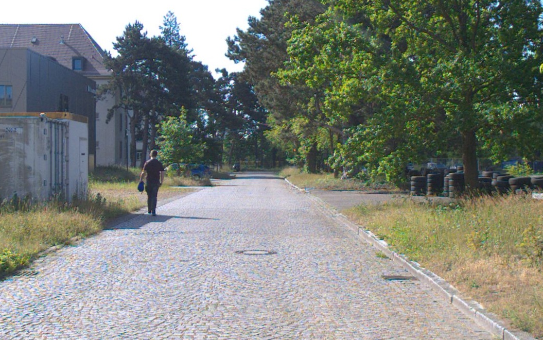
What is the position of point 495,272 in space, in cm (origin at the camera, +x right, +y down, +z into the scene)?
(271, 118, 1015)

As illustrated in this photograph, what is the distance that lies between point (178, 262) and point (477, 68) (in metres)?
11.6

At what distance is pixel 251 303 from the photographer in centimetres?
933

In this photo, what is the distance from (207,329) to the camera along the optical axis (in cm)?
777

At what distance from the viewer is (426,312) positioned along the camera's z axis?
8902mm

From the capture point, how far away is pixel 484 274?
1033cm

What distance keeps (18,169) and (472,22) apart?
14650mm

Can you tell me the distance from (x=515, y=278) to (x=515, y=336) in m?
2.39

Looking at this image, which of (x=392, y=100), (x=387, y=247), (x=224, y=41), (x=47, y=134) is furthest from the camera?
(x=224, y=41)

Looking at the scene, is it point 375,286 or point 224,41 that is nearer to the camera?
point 375,286

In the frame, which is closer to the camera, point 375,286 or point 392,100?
point 375,286

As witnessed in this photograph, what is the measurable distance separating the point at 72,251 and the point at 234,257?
3099 mm

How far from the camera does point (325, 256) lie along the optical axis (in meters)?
14.2

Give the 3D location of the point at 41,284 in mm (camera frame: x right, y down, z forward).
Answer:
(-2996, 1424, 10765)

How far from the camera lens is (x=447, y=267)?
445 inches

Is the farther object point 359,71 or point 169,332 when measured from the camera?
point 359,71

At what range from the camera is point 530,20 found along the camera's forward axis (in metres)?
21.7

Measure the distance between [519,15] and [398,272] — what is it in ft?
38.0

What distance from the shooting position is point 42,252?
1428 centimetres

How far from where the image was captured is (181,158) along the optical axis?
205 ft

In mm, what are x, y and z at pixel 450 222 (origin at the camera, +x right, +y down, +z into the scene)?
(3390, 954, 15866)

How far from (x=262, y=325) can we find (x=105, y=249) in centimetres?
761

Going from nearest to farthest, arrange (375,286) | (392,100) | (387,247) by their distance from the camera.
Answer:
(375,286) < (387,247) < (392,100)
